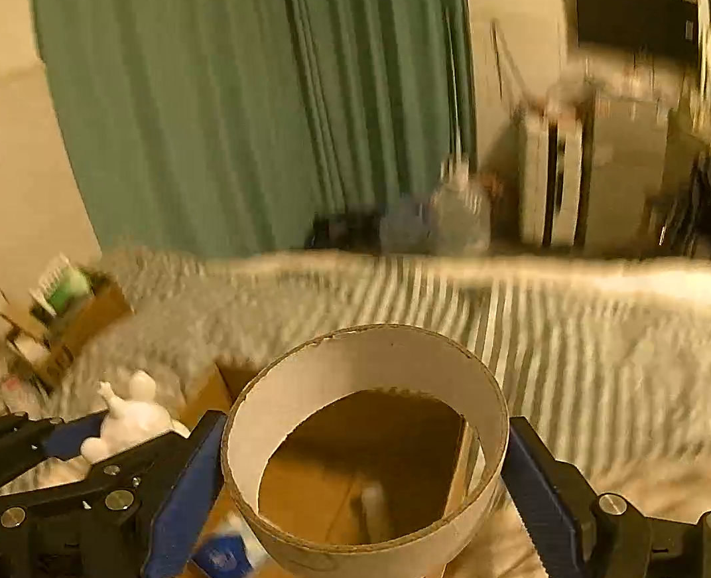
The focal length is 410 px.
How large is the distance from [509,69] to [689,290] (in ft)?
5.62

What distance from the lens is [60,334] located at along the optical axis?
505mm

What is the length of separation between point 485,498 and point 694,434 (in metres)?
0.31

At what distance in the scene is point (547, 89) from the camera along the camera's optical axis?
177.6cm

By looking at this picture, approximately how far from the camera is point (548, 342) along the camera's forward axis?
38.7 centimetres

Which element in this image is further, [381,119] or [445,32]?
[381,119]

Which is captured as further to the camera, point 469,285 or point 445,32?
point 445,32

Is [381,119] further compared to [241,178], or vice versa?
[381,119]

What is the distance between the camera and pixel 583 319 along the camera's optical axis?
15.91 inches

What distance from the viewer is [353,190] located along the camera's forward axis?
2.43 m

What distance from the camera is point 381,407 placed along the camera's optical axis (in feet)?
0.98

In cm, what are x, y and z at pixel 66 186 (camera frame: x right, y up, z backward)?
(-65.5, 23.9, -74.1)

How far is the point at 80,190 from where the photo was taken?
2.670 ft

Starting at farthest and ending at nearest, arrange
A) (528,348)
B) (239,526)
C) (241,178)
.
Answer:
(241,178)
(528,348)
(239,526)

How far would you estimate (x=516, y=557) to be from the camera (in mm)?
226

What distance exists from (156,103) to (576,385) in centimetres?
126.7

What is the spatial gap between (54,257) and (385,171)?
1896 mm

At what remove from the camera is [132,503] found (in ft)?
0.22

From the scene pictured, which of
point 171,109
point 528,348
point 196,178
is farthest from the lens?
point 196,178

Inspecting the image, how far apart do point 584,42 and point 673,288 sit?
5.679 feet

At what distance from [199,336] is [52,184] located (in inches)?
24.28

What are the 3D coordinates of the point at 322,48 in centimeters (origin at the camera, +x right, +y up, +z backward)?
(-18.8, 132.9, -198.4)

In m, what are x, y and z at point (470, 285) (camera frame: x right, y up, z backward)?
(0.156, 0.005, -0.541)
